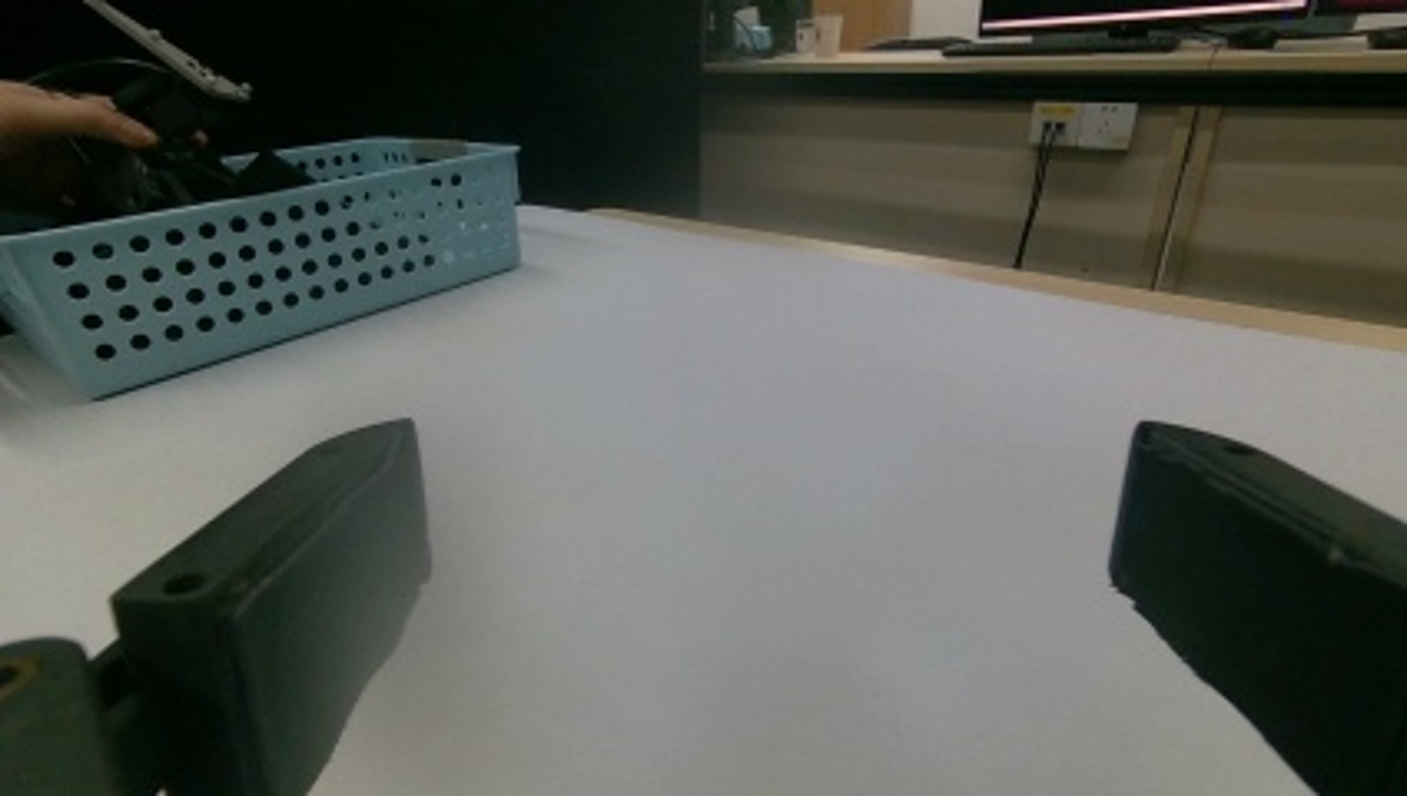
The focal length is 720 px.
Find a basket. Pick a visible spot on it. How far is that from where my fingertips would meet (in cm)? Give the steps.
Where the fingertips would meet: pixel (759, 439), depth ≈ 11.2 cm
Basket: pixel (267, 270), depth ≈ 39.5 cm
Ahead = object depth - fingertip depth = 39.5 - 11.2 = 28.3 cm
Right of the fingertips ≈ -24.8 cm
Down from the fingertips ≈ -7.6 cm
Distance = √(ahead² + right² + down²) = √(28.3² + (-24.8)² + (-7.6)²) = 38.4 cm
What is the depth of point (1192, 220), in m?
1.284
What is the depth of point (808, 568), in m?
0.226
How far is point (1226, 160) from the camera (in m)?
1.220
